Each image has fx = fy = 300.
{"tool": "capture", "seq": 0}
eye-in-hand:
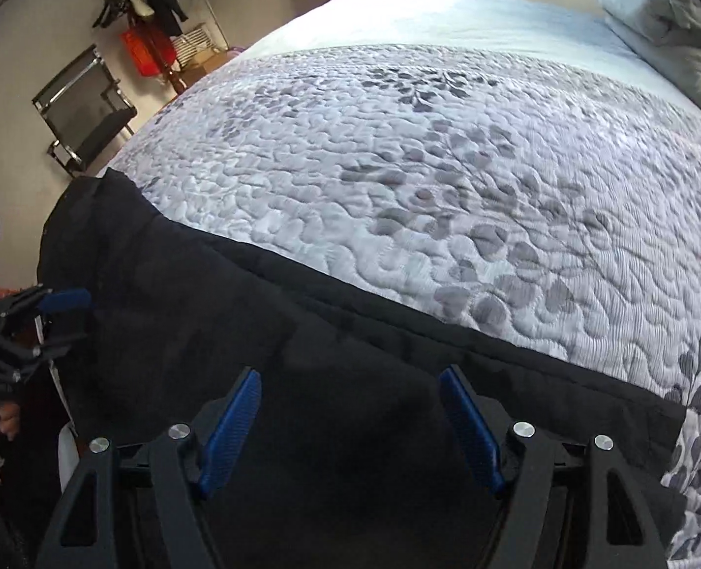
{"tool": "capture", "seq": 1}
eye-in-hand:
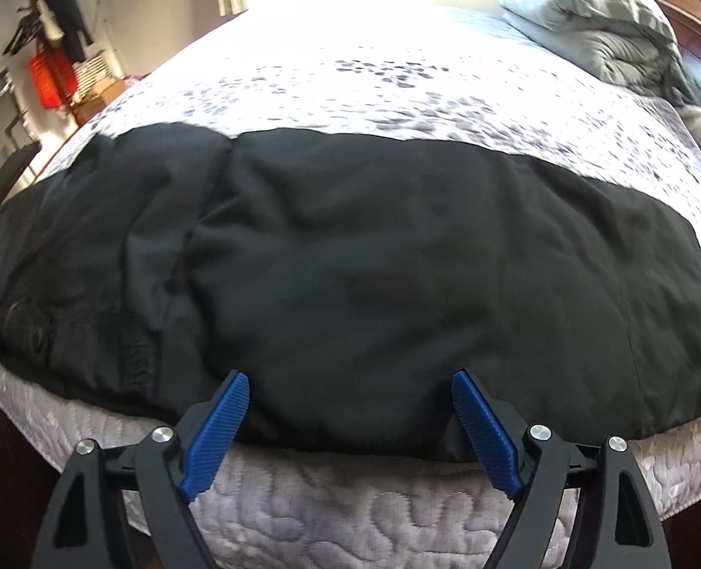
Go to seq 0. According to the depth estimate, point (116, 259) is 21.2 cm from the camera.
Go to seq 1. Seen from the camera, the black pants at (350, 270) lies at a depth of 14.4 cm.
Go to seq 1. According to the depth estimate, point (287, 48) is 49.5 cm from the camera.
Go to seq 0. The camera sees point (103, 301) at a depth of 19.5 cm.
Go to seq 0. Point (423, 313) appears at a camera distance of 15.8 cm.
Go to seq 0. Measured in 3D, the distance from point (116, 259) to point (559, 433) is 34.0 cm.
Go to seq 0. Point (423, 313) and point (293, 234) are 11.9 cm apart.
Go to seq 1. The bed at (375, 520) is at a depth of 11.2 cm.
